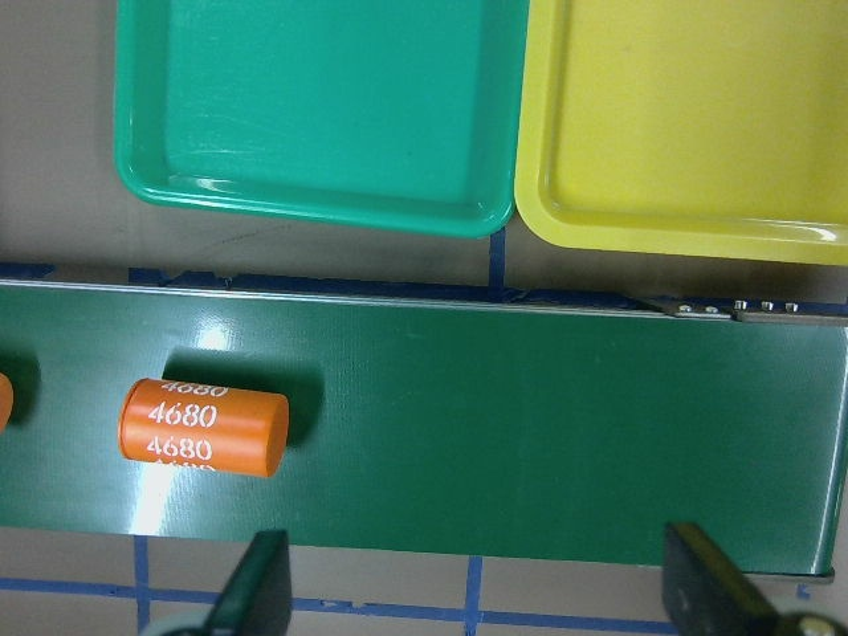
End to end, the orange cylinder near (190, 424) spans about 9 cm.
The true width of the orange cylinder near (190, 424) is 4 cm.
